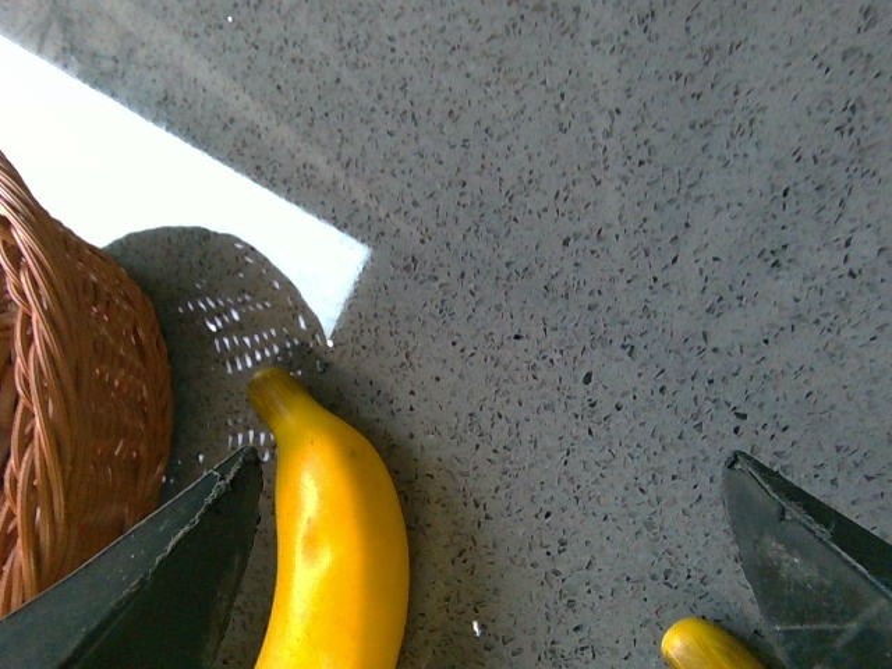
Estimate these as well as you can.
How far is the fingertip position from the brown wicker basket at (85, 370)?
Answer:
Distance from the claw tips to the brown wicker basket at (85, 370) is estimated at 13.1cm.
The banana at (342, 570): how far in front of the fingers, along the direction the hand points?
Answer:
Ignoring sideways offset, the banana at (342, 570) is ahead of the fingertips along the tool axis by 2.5cm.
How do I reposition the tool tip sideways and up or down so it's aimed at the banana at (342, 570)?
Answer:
For a straight-on approach to the banana at (342, 570), shift the end effector 3.7cm to the left and 6.2cm down.
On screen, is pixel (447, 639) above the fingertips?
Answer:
No.
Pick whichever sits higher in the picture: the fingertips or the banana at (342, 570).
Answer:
In the picture, the fingertips appear higher than the banana at (342, 570).
